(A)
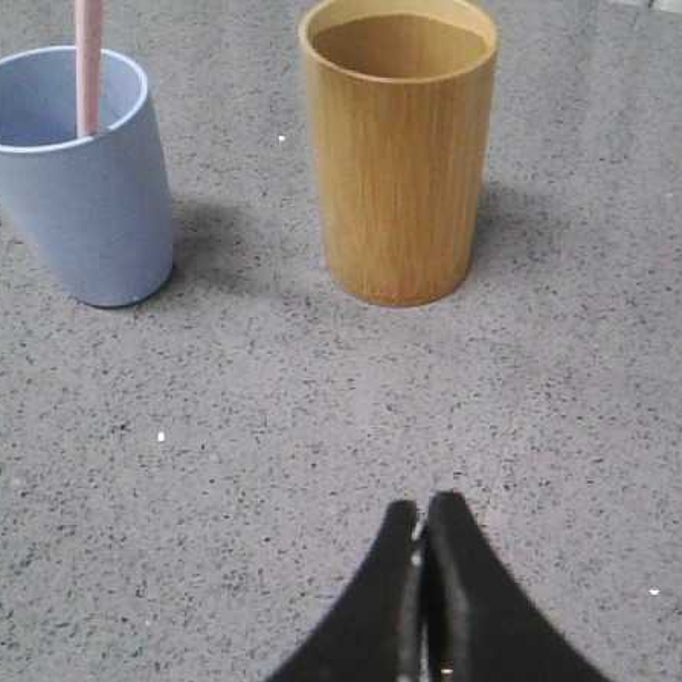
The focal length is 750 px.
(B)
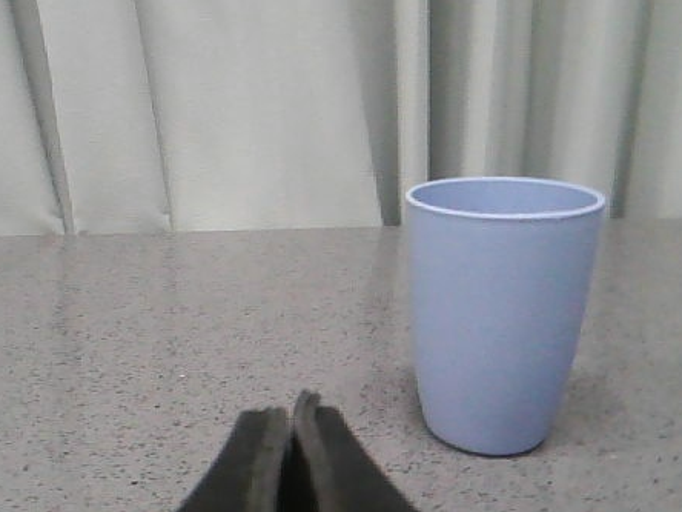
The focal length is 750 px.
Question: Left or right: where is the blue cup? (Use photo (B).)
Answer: right

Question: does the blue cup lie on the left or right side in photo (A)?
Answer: left

